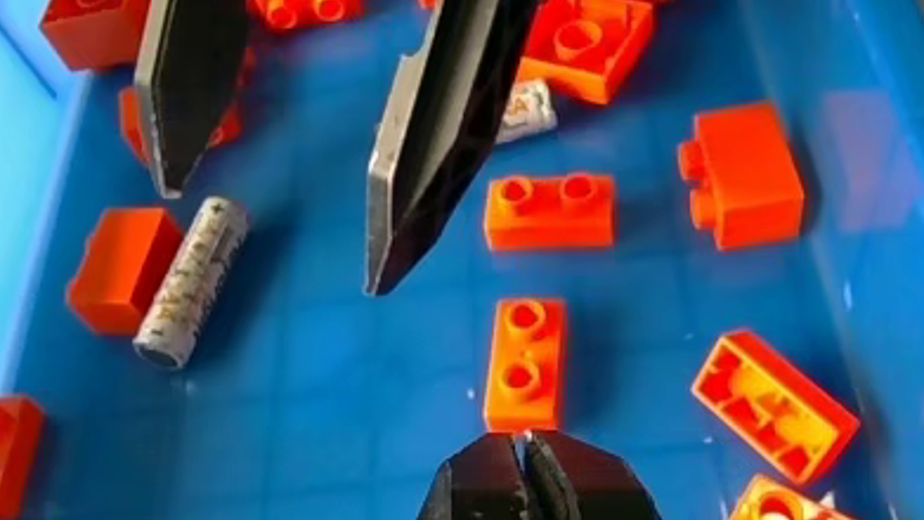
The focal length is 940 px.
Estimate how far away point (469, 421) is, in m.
0.21
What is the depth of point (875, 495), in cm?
17.8
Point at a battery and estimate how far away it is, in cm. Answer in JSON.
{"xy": [216, 232], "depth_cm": 24.1}
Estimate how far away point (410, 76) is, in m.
0.18
